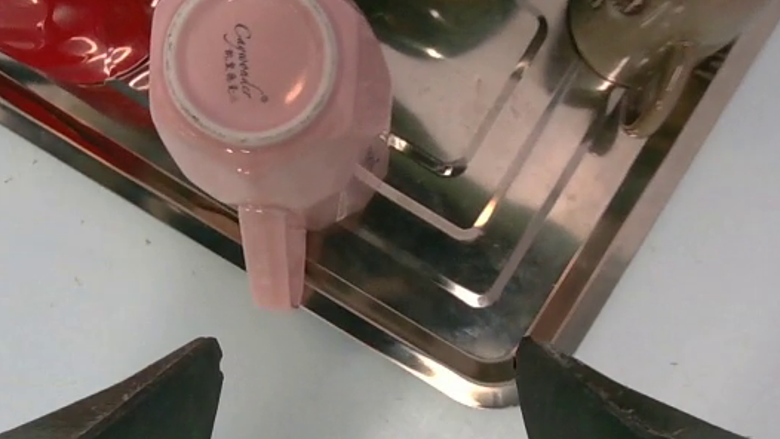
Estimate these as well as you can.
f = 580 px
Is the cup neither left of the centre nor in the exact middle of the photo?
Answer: no
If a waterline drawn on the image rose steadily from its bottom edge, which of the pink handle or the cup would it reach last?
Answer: the cup
